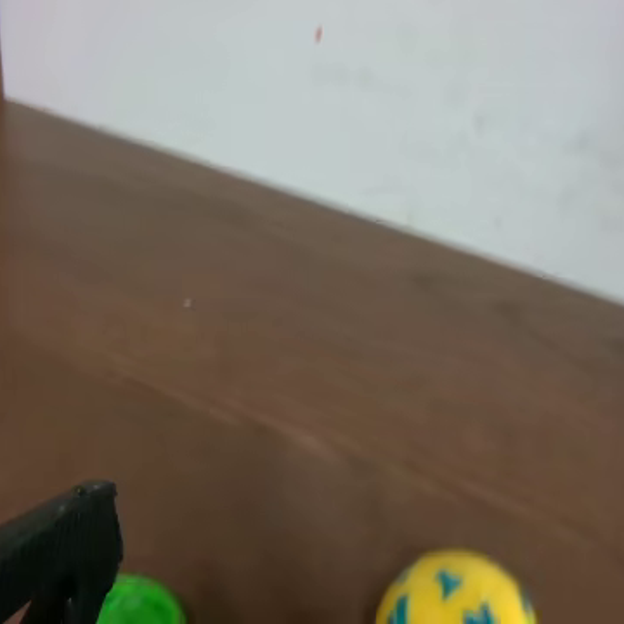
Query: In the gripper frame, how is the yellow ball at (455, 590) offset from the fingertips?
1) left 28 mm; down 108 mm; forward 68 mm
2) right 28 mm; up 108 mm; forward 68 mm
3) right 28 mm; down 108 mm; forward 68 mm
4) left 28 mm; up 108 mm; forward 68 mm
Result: 3)
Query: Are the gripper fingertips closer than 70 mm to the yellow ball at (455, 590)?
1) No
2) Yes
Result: 1)
